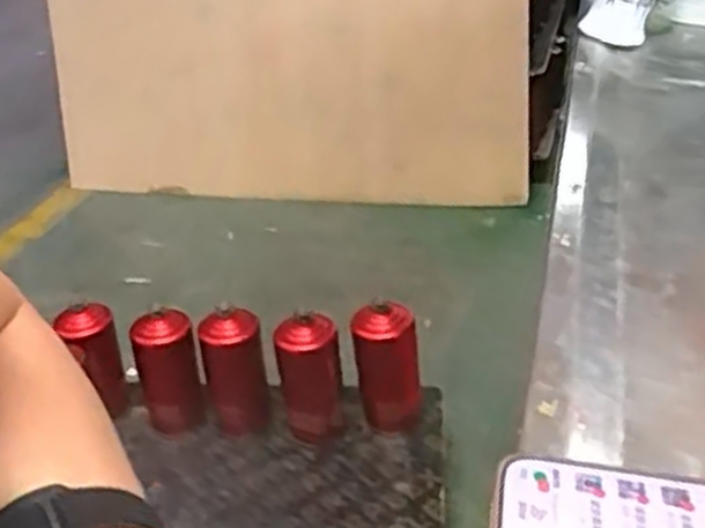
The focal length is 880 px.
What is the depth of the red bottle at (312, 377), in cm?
114.9
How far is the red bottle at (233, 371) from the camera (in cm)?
118.9
